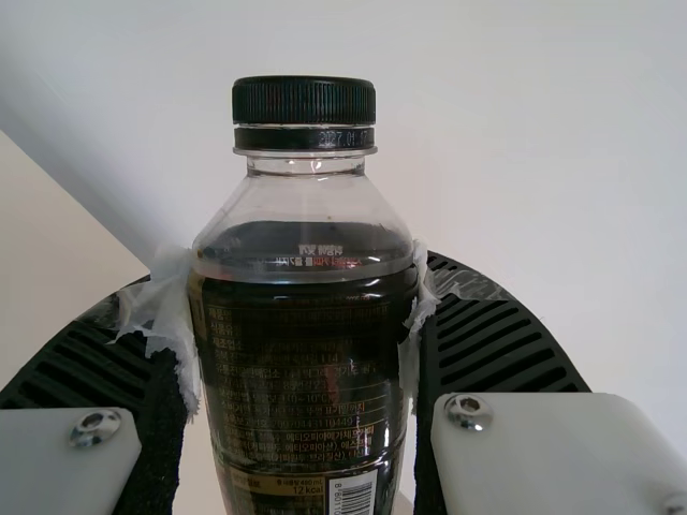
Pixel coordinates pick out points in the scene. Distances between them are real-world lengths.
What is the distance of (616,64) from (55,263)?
566mm

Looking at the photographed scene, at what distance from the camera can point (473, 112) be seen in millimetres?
424

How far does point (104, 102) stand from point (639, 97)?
1.777 feet

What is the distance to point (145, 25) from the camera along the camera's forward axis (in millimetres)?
387

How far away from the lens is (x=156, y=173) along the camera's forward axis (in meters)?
0.497

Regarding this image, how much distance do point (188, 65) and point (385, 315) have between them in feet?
1.339

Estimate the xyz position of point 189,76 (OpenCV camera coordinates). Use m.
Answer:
(-0.156, -0.176, 0.420)

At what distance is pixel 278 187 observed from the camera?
10.3cm

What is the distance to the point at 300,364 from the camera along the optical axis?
92mm

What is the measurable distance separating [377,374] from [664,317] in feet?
2.118

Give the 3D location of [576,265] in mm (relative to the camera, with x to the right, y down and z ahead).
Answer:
(295, 19, 526)

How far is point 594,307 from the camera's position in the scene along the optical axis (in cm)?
56.5

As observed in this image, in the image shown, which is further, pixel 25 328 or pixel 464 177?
pixel 464 177

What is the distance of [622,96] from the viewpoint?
1.330 feet

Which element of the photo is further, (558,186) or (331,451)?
(558,186)

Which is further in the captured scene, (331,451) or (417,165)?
(417,165)

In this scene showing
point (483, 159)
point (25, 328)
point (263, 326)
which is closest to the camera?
point (263, 326)

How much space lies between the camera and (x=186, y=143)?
1.543 feet

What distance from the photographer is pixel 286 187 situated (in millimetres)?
103

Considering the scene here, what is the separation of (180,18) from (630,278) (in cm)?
59.4

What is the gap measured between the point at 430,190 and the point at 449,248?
3.53 inches

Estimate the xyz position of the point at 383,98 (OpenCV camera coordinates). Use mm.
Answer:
(40, -154, 421)

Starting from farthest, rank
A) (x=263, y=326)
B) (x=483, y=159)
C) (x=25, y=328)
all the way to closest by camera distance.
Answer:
1. (x=483, y=159)
2. (x=25, y=328)
3. (x=263, y=326)
